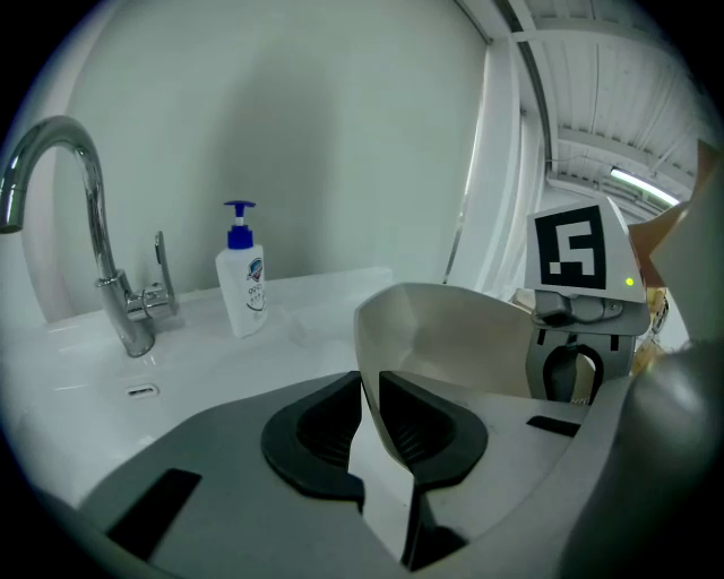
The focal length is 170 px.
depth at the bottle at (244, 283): 17.8 centimetres
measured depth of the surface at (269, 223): 34.3 centimetres
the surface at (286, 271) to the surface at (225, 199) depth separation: 14.4 centimetres
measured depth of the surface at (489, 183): 81.1 centimetres
